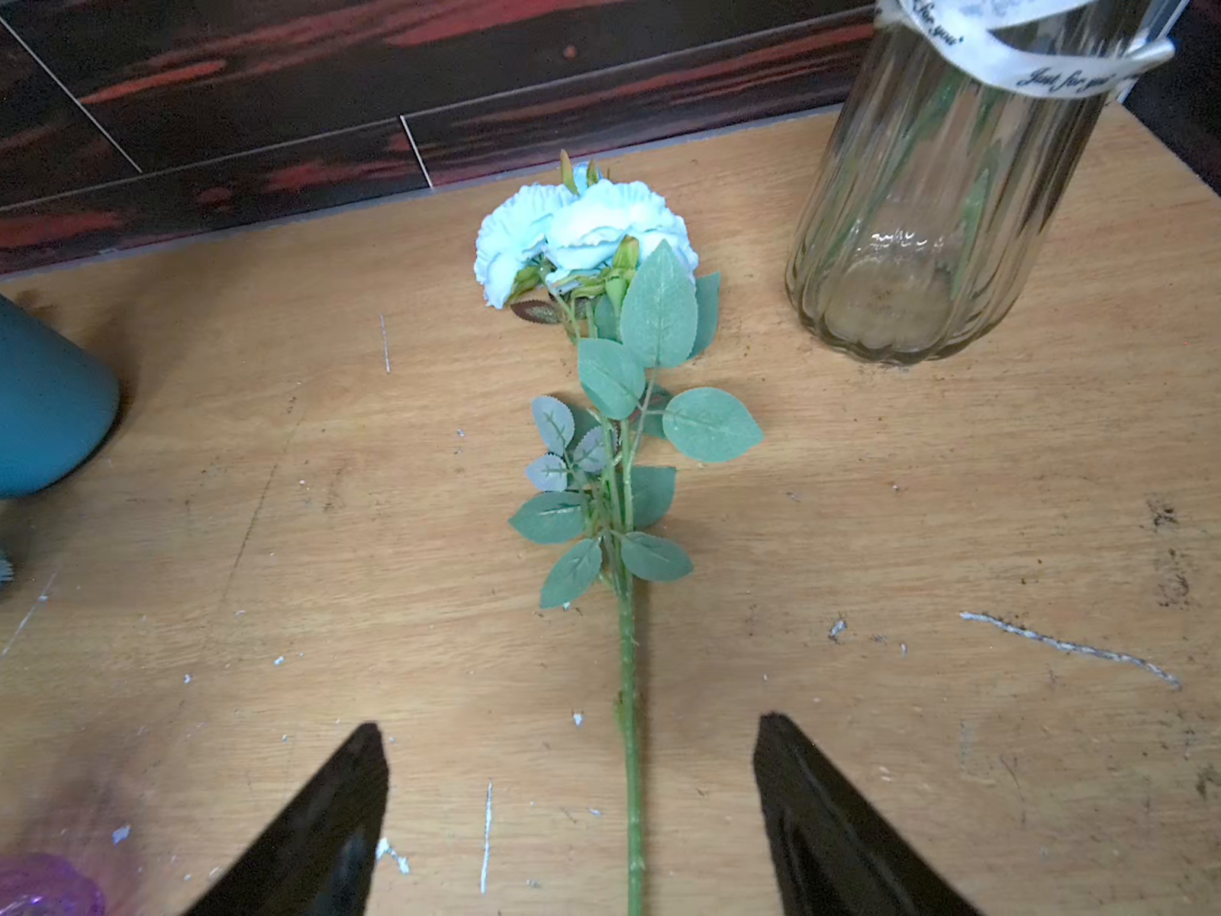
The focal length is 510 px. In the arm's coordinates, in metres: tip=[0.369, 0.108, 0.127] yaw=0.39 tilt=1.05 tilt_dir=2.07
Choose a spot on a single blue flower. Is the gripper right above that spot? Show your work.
Single blue flower: at (589, 230)
Going straight down, the gripper lands at: (618, 781)
Offset right in the picture ≈ 0.004 m
Offset up in the picture ≈ 0.209 m
Picture right, in the arm's axes = (cos(yaw), sin(yaw)) = (cos(0.39), sin(0.39)) = (0.925, 0.380)
Picture up, in the arm's axes = (-sin(yaw), cos(yaw)) = (-0.380, 0.925)
Move = offset right × picture right + offset up × picture up = 0.004 × (0.925, 0.380) + 0.209 × (-0.380, 0.925) = (-0.076, 0.195) m
New position = tip + move = (0.369, 0.108) + (-0.076, 0.195) = (0.293, 0.303) m
Length of the move = √((-0.076)² + 0.195²) = 0.209 m
Lined up (within 0.02 m)? 0.209 ≥ 0.02, so no
